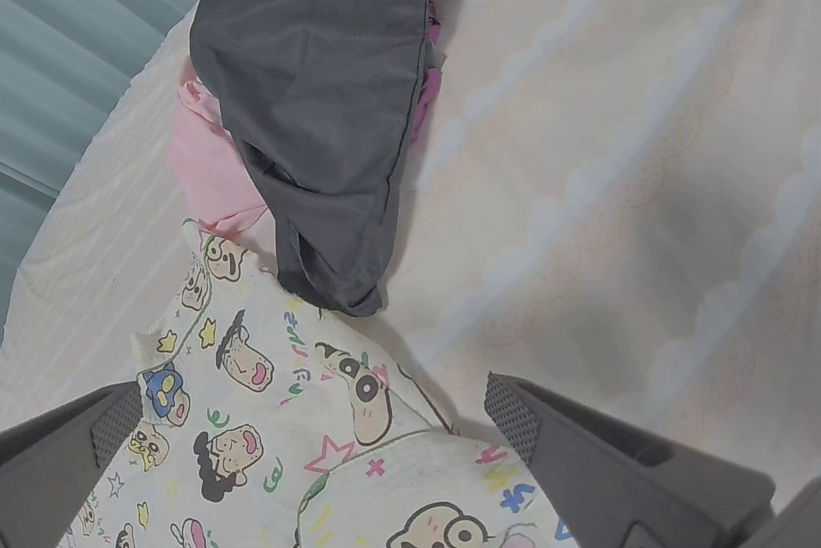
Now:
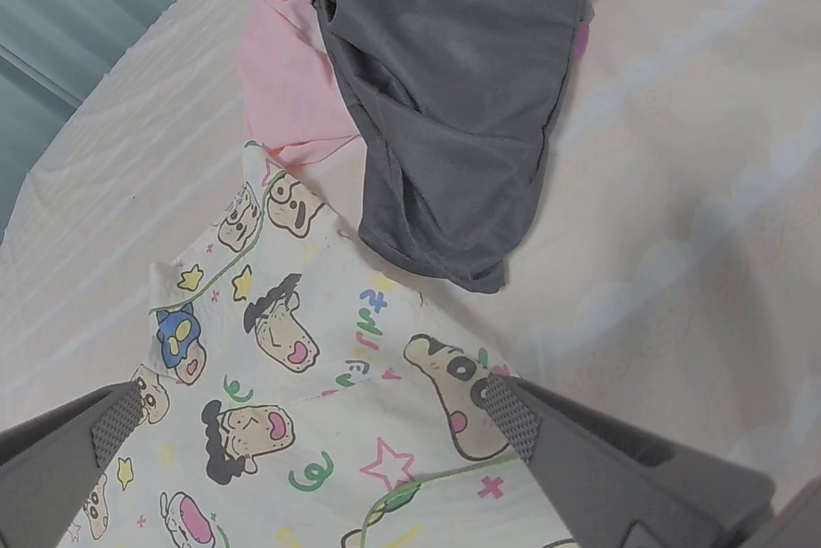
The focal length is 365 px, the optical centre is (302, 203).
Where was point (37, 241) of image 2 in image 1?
[36, 332]
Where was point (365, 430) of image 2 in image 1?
[294, 439]
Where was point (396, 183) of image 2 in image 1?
[295, 243]
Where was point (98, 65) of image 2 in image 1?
[69, 155]
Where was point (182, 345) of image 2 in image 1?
[169, 395]
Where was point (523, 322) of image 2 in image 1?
[401, 332]
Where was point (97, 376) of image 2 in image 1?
hidden
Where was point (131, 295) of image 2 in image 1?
[122, 366]
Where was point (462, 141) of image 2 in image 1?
[324, 203]
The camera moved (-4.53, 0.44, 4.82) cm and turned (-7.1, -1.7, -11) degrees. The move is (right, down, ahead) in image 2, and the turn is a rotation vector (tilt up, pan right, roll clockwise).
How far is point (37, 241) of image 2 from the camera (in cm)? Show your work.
In image 1: (36, 332)
Lens distortion: too large to triangulate
Depth: about 63.9 cm
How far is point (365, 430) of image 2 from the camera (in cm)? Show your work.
In image 1: (294, 439)
Lens distortion: too large to triangulate
Depth: about 13.3 cm
